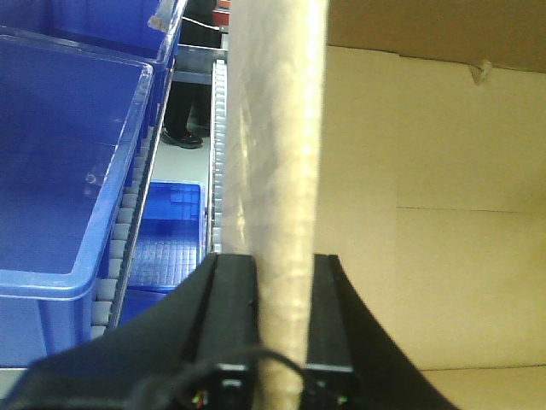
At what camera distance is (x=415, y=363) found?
33.3 cm

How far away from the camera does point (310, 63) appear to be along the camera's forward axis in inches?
3.27

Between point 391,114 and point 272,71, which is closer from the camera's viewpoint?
point 272,71

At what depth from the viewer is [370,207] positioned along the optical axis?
1.100ft

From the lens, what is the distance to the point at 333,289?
0.096 m

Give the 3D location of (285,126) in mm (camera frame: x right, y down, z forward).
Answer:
(5, -12, 87)

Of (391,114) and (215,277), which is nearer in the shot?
(215,277)

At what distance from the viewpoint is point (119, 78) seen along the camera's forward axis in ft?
2.284

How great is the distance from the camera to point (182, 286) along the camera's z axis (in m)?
0.097

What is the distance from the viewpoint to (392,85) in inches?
13.43

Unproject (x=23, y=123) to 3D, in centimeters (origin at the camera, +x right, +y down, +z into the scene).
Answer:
(-41.2, -10.6, 73.9)

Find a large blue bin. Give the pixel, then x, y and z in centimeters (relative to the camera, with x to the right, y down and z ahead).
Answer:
(60, 171), at (-33.3, -2.3, 70.4)

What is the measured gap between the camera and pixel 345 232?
1.075ft

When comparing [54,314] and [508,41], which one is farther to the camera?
[54,314]

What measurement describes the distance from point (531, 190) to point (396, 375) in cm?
37.3

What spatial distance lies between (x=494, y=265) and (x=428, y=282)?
0.065 m

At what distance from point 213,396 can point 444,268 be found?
32.4 centimetres

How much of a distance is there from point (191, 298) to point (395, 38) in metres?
0.288
